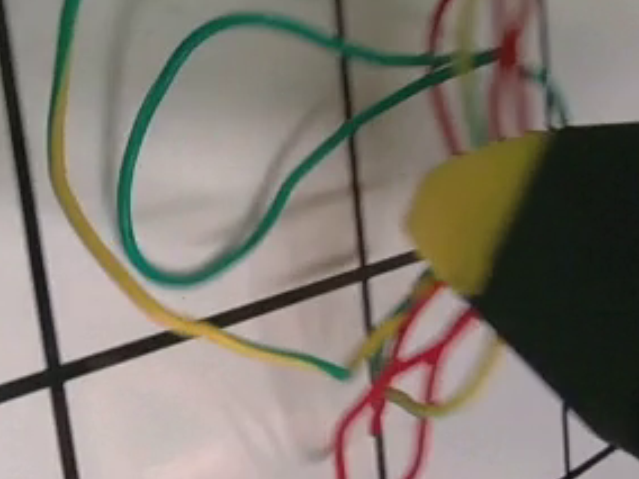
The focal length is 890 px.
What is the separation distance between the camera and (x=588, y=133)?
0.164 m

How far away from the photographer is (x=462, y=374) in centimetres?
29.2

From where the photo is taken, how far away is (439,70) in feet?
0.890

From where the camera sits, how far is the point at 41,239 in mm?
180

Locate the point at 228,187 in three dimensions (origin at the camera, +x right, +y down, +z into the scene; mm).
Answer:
(-22, -13, 217)

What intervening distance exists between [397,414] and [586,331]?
12.2 centimetres

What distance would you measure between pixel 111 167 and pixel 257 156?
0.143 feet

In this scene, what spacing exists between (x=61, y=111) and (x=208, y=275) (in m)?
0.055

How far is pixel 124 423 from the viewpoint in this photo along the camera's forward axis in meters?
0.198

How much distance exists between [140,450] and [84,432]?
0.016 meters

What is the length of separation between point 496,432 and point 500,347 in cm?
3.0

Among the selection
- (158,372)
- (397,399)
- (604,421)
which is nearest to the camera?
(604,421)

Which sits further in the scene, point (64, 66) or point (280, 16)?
point (280, 16)

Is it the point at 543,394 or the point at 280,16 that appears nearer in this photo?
the point at 280,16

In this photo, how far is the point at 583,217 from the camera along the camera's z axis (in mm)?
160

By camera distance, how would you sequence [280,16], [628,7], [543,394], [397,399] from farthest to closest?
[628,7]
[543,394]
[397,399]
[280,16]

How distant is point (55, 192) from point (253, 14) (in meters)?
0.070

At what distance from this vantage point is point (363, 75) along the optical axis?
25.0 cm

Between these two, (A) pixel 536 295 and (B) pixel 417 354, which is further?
(B) pixel 417 354

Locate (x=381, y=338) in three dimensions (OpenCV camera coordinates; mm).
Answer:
(17, 28, 258)

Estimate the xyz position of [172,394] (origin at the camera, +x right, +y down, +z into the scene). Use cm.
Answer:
(-3.5, 3.7, 20.7)

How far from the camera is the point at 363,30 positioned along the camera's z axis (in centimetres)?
24.9

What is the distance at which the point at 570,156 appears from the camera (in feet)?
0.541
